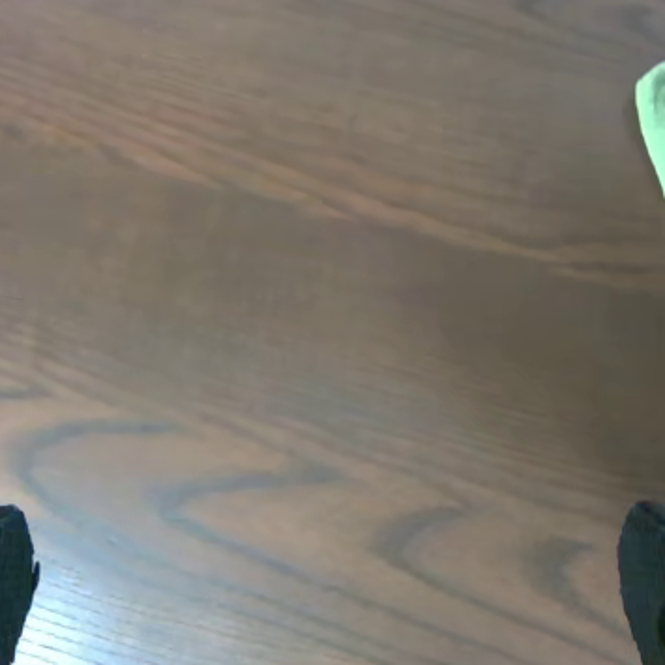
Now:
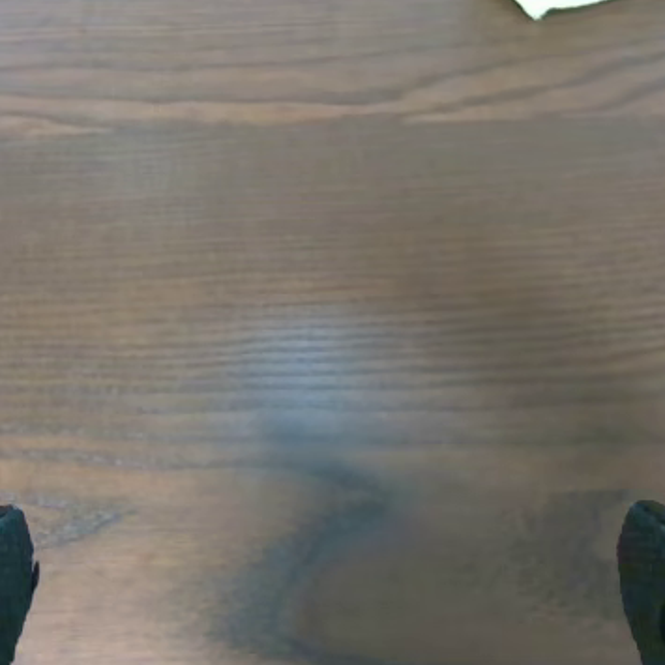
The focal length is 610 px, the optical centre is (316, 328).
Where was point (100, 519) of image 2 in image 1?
[323, 476]
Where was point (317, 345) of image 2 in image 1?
[453, 414]
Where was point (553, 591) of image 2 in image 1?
[534, 583]
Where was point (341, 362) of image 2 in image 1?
[464, 429]
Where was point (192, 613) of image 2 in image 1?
[360, 536]
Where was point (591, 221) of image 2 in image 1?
[640, 382]
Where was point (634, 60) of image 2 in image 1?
out of view
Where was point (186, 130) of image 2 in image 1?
[407, 235]
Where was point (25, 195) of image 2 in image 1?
[302, 258]
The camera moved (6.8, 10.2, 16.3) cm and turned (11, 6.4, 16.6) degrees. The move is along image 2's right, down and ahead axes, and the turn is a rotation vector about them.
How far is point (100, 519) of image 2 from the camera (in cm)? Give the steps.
Match in image 1: (323, 476)
Lens distortion: small
Corrected for the turn = (323, 476) rotated by (-11, -6.4, -16.6) degrees = (316, 608)
Parallax in x = 316 - 100 = 216 px
Pixels from centre = 316 - 316 = 0 px
Depth = (focal length * move right - pixels from centre * move ahead) / parallax = (610 * 6.8 - 0 * 16.3) / 216 = (4148 - 0) / 216 = 4148 / 216 = 19.2 cm
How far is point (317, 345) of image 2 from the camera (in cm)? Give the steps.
Match in image 1: (453, 414)
Lens distortion: small
Corrected for the turn = (453, 414) rotated by (-11, -6.4, -16.6) degrees = (424, 499)
Parallax in y = 499 - 345 = 154 px
Pixels from centre = 499 - 328 = 171 px
Depth = (focal length * move down - pixels from centre * move ahead) / parallax = (610 * 10.2 - 171 * 16.3) / 154 = (6222 - 2787.3) / 154 = 3434.7 / 154 = 22.3 cm
